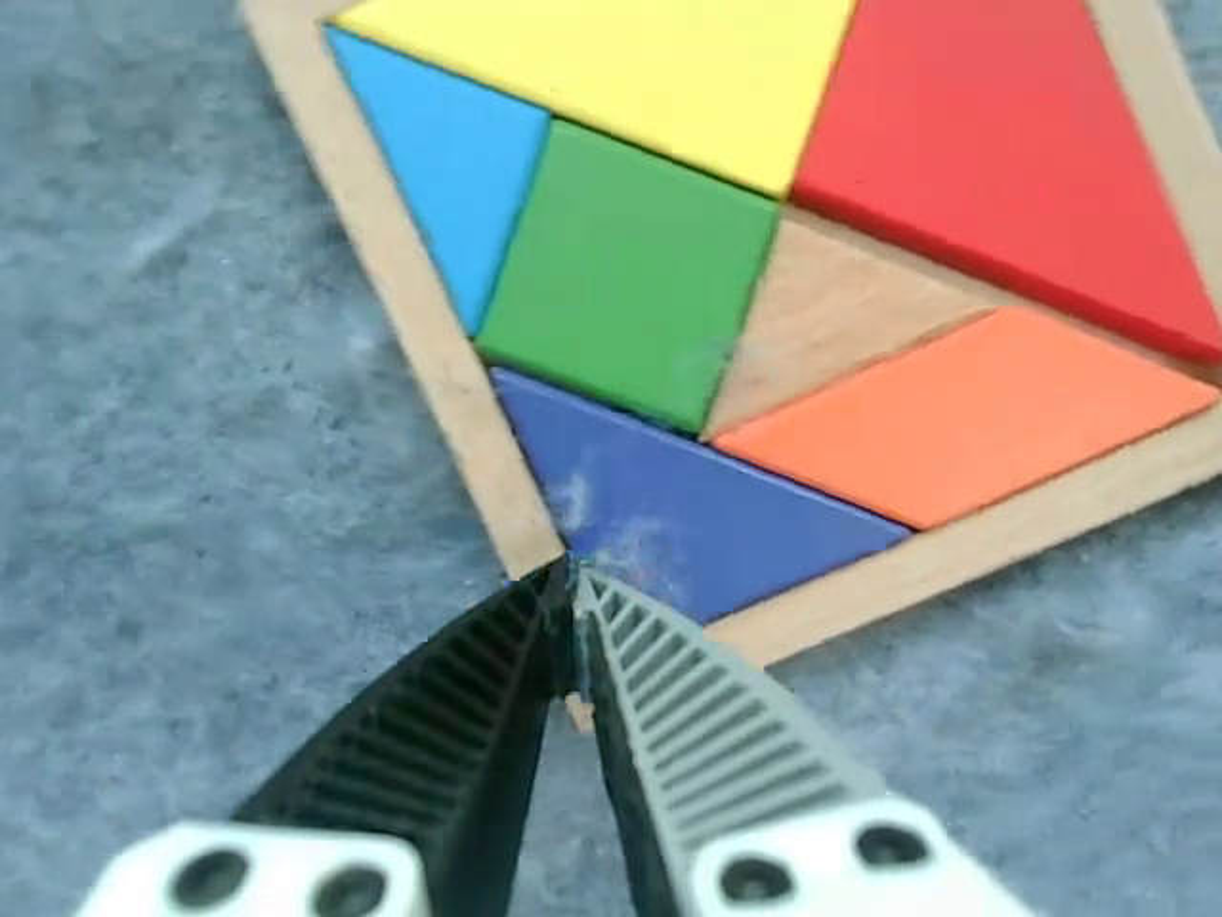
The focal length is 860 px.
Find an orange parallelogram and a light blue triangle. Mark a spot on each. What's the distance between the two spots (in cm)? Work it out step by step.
Orange parallelogram: at (972, 413), depth ~ 12.9 cm
Light blue triangle: at (447, 163), depth ~ 12.6 cm
Offset in the image plane ~ 8.6 cm
Depth offset = 12.9 - 12.6 = 0.3 cm
Straight-line distance = sqrt(offset in the image plane**2 + depth offset**2) = sqrt(8.6**2 + 0.3**2) = 8.6 cm
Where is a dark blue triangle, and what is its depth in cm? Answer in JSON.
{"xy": [667, 514], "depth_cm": 13.1}
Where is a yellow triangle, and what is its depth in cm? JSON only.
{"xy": [632, 67], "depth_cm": 12.5}
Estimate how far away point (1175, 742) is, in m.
0.141
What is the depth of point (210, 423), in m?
0.136
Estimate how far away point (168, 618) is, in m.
0.138
